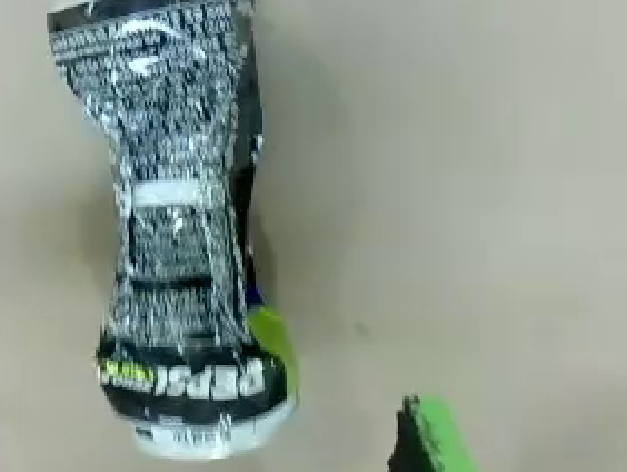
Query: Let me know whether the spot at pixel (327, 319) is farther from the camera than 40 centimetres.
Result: no
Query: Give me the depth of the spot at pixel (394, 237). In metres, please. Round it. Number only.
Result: 0.26
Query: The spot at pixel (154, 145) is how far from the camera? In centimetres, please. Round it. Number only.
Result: 20
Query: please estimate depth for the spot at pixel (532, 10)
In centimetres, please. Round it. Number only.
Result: 25
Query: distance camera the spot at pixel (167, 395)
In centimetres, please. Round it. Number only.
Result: 21
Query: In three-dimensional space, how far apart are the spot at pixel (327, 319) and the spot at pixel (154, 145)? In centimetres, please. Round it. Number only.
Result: 10
